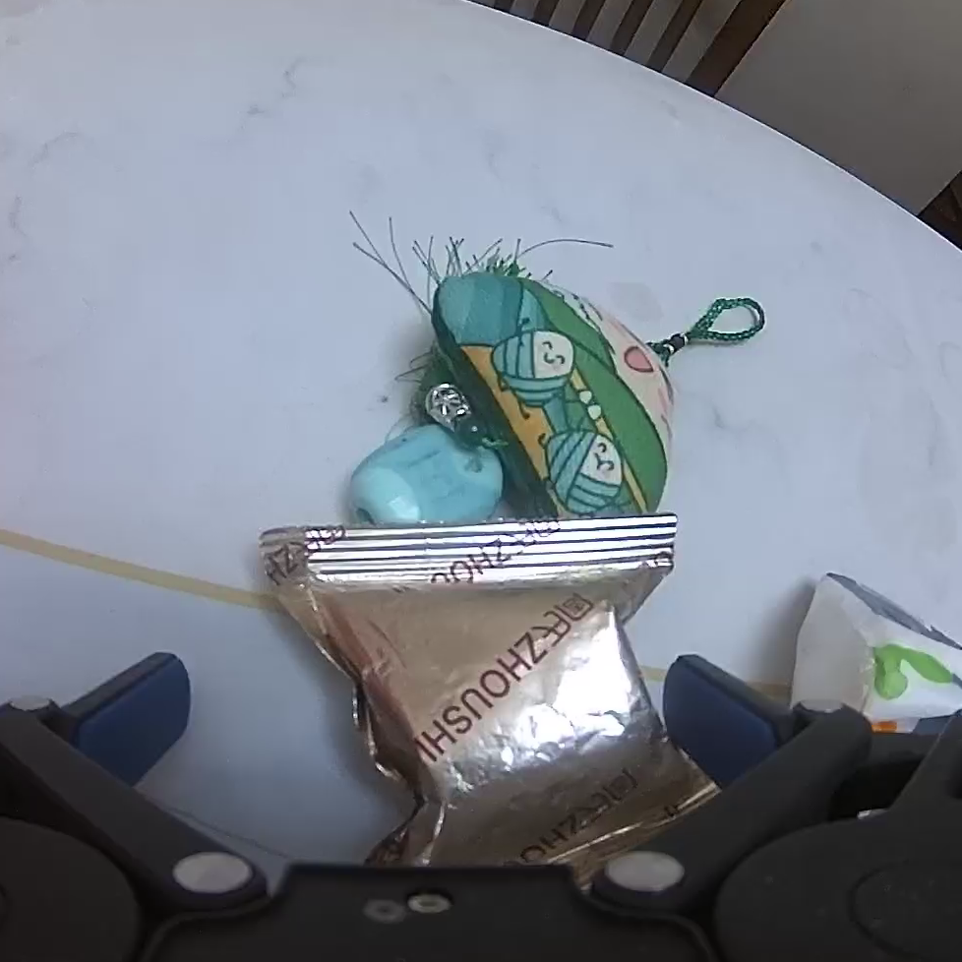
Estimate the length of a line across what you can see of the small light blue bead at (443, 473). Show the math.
Actual span ≈ 3.6 cm
Endpoints: (352, 475), (501, 473)
Span in the image = √((501 - 352)² + (475 - 473)²) = 149 px
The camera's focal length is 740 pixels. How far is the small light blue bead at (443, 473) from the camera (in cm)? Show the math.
Depth = focal length × actual span / span in the image = 740 × 3.6 / 149 = 17.9 cm
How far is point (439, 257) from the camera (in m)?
0.227
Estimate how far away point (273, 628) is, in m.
0.168
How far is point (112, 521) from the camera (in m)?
0.166
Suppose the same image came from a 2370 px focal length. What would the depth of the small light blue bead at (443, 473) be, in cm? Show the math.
Depth = focal length × actual span / span in the image = 2370 × 3.6 / 149 = 57.3 cm
